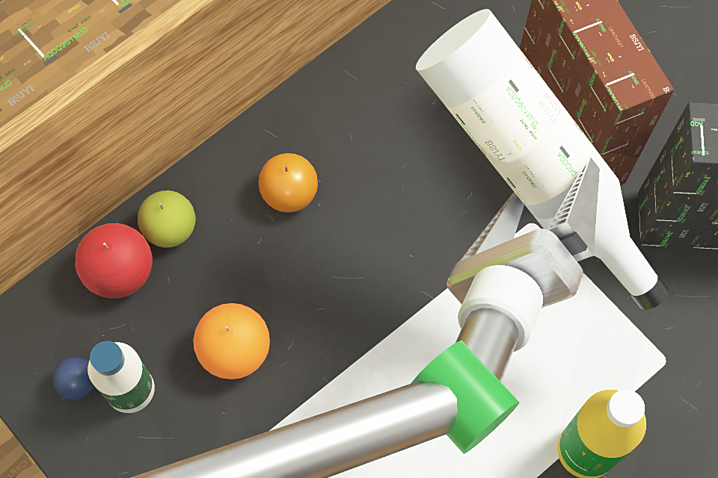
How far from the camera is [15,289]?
46.12 inches

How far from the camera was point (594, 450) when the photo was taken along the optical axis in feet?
3.25

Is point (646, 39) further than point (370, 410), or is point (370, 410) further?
point (646, 39)

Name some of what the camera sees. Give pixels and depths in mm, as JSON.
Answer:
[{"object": "ball", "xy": [72, 379], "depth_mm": 1091}]

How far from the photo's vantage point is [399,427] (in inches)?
28.00

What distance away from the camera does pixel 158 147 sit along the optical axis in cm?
117.6

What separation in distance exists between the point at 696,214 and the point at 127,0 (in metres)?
1.57

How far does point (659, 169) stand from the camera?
112.6 centimetres

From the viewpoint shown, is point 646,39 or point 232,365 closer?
point 232,365

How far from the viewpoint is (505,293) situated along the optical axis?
2.605 ft

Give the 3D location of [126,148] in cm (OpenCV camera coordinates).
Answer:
(-23.9, -9.4, 113.1)

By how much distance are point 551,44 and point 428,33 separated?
0.724 ft

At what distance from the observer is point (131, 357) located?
1.05 meters

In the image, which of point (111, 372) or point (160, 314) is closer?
point (111, 372)

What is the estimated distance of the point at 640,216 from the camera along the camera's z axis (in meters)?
1.20

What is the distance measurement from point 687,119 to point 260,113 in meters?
0.48

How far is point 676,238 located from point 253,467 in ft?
2.16

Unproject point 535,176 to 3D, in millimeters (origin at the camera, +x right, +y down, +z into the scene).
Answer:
(145, -51, 903)
